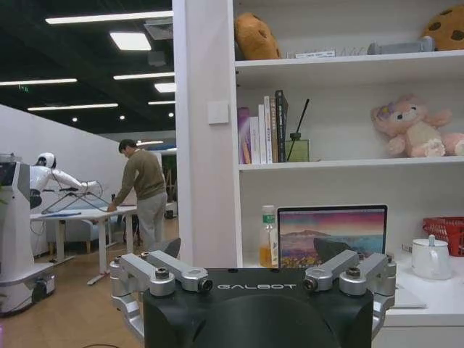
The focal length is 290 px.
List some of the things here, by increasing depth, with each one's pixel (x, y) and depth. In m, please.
- white table: [441, 324], 0.580 m
- white ceramic mug: [431, 259], 0.773 m
- laptop: [308, 236], 0.806 m
- brown plush cookie: [254, 38], 0.943 m
- gray dumbbell: [425, 44], 0.957 m
- book: [282, 105], 0.993 m
- book: [261, 112], 0.993 m
- book: [272, 104], 0.994 m
- book: [267, 106], 0.994 m
- book: [254, 133], 1.002 m
- book: [243, 116], 1.005 m
- book: [326, 54], 1.021 m
- brown plush cookie: [446, 28], 1.052 m
- pink teddy bear: [409, 125], 1.061 m
- white humanoid robot: [24, 283], 2.476 m
- white table: [96, 214], 3.352 m
- gray sofa: [86, 231], 4.493 m

